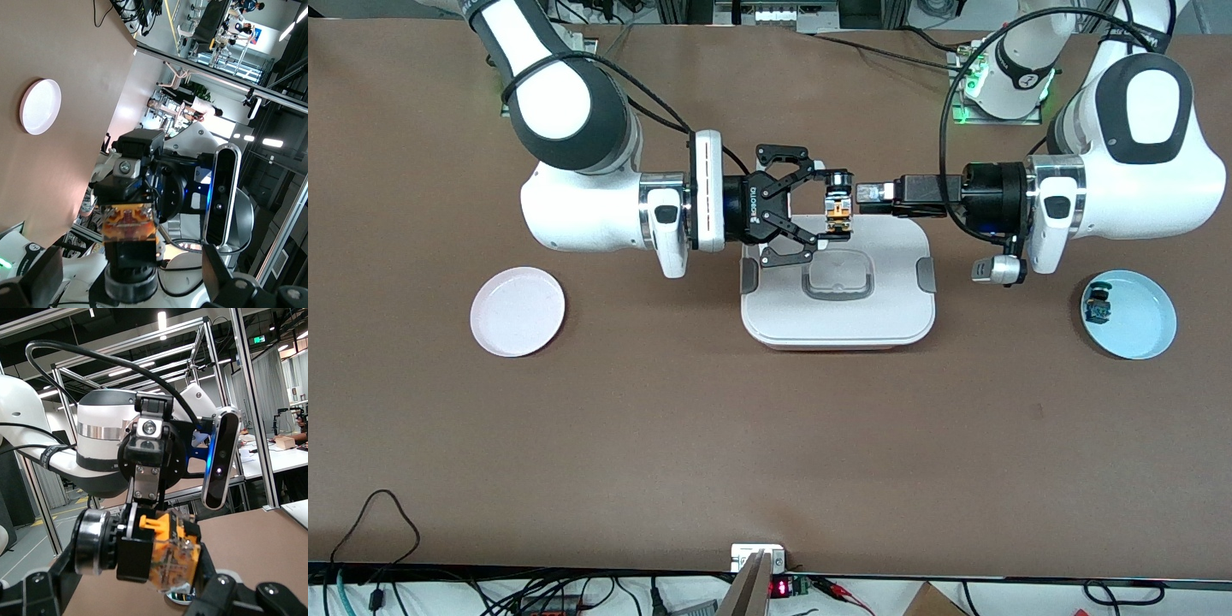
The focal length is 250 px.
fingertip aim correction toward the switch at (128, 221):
8 mm left; 3 mm up
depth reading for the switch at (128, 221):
211 mm
